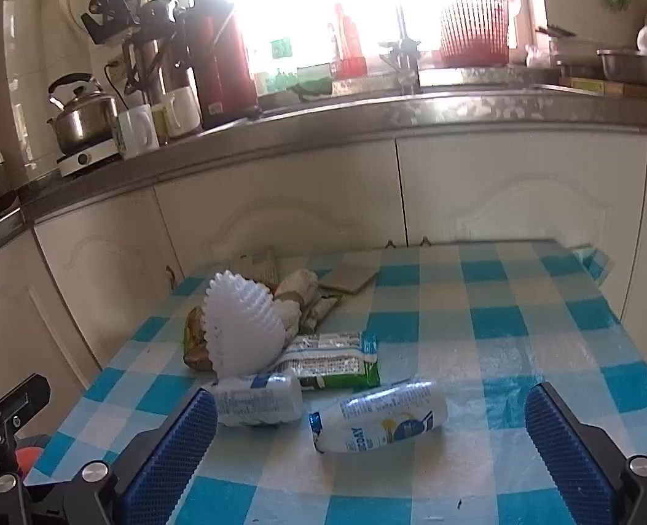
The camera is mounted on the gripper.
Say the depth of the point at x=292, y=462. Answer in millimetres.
About 251 millimetres.

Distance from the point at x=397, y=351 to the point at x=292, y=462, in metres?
Around 0.147 metres, point to point.

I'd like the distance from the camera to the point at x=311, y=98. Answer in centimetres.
I'd estimate 92.6 centimetres.

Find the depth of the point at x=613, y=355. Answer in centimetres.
26.1 centimetres.

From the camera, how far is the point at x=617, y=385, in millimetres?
Close to 230 millimetres.

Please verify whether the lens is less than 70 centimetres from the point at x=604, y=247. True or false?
True

